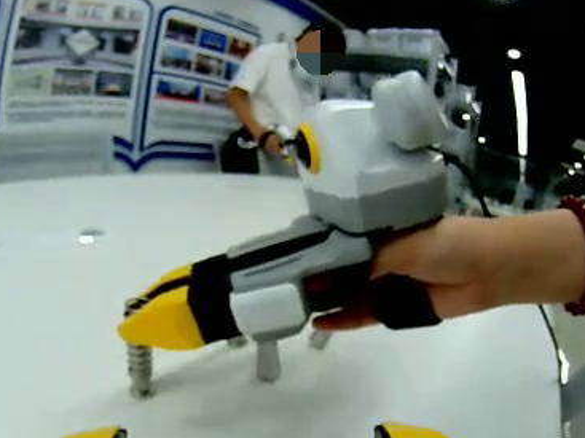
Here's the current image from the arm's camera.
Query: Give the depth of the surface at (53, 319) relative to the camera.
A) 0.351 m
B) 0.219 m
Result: B)
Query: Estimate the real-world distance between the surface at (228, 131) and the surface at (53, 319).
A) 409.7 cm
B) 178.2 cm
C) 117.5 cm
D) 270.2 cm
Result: D)
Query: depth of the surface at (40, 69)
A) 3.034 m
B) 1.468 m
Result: B)
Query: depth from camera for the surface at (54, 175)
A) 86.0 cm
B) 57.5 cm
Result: A)
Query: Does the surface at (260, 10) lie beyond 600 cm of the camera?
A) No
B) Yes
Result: A)
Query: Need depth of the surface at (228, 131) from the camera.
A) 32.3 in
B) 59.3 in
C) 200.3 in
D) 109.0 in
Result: D)
